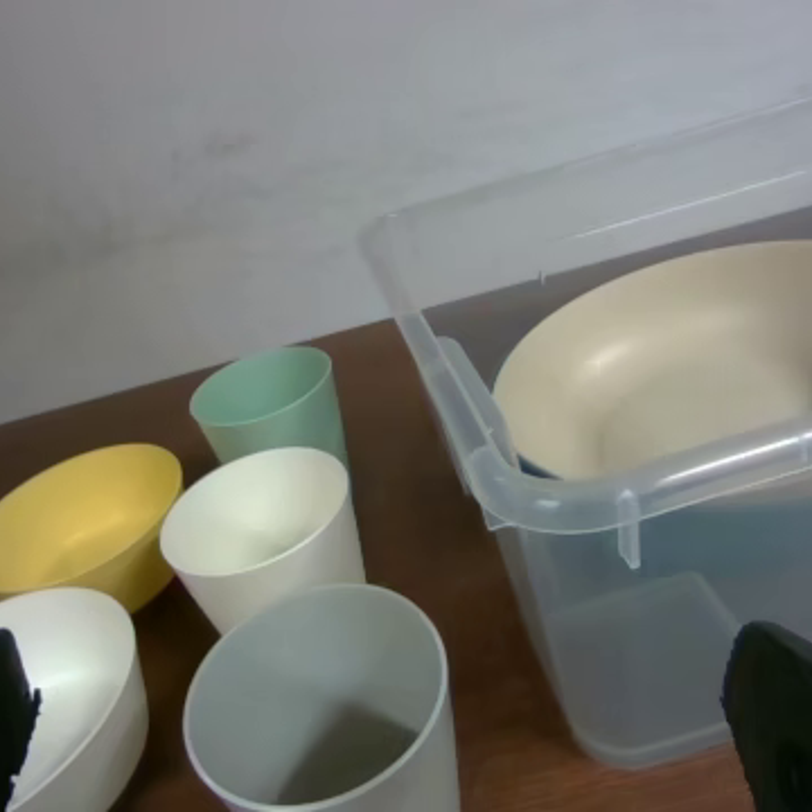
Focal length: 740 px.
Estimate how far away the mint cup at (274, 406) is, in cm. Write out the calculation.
Actual size ≈ 7.7 cm
Edges: (190, 406), (337, 406)
Size in the image = 337 - 190 = 147 px
Distance = focal length * actual size / size in the image = 740 * 7.7 / 147 = 38.8 cm
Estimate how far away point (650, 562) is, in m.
0.190
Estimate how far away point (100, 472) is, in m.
0.439
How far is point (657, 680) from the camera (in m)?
0.222
